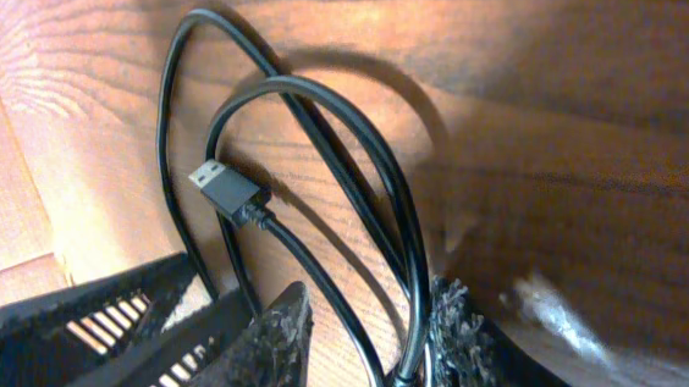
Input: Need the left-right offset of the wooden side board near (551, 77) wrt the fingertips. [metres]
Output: Looks like 0.029m right.
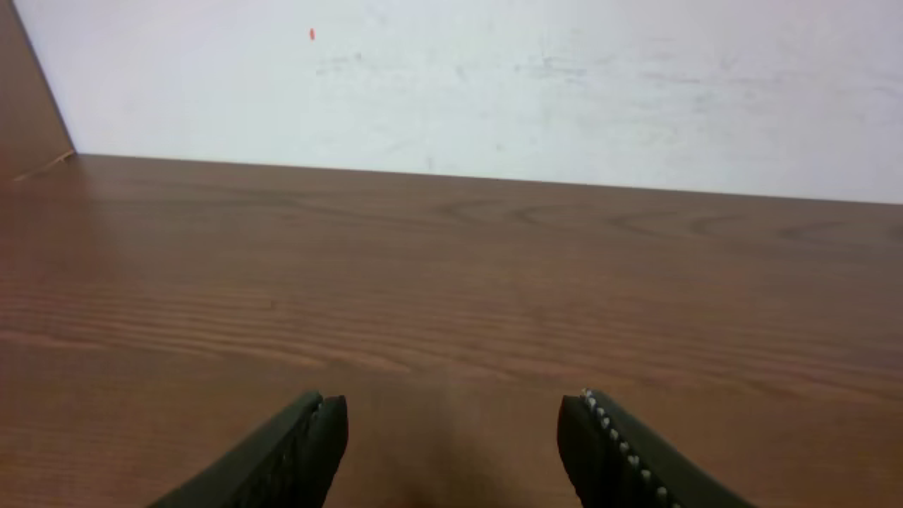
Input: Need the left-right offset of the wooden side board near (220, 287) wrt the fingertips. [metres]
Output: Looks like 0.205m left.
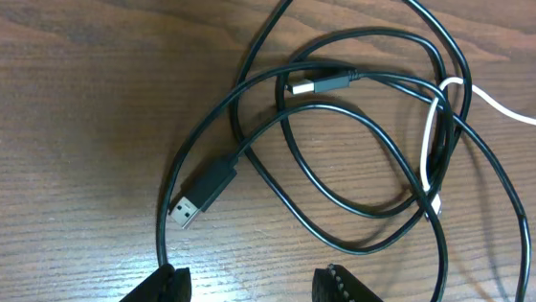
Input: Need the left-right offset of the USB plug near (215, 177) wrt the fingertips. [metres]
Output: Looks like 0.019m left.
